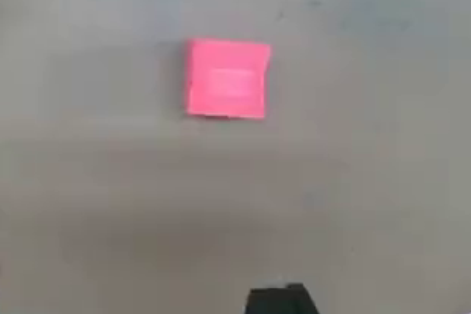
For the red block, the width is 61 mm.
